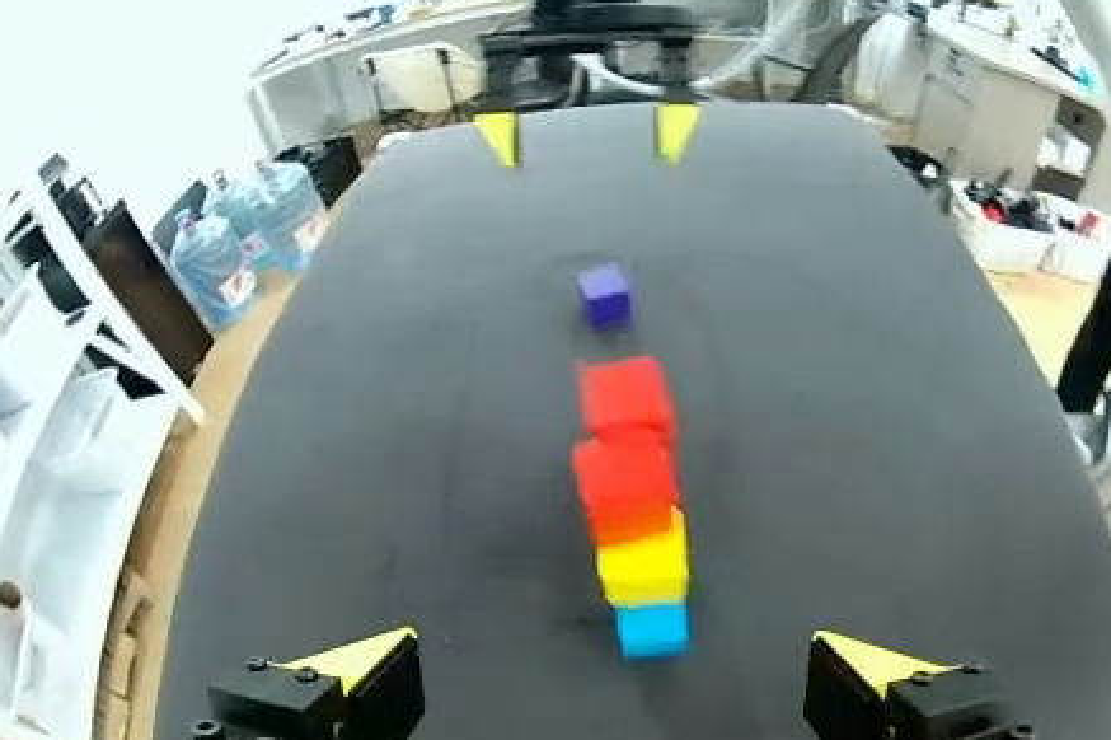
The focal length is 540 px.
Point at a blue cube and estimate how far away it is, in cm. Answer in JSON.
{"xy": [657, 626], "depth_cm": 23.5}
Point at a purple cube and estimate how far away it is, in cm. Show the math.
Pixel: (606, 291)
Opposite edges: (599, 265), (614, 327)
Span in pixels = √((614 - 599)² + (327 - 265)²) = 64 px
Real span ≈ 4.7 cm
Distance = focal length · real span / span in pixels = 540 · 4.7 / 64 = 39.7 cm
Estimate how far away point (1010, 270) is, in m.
1.506
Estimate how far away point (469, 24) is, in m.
1.945
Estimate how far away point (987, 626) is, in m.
0.243
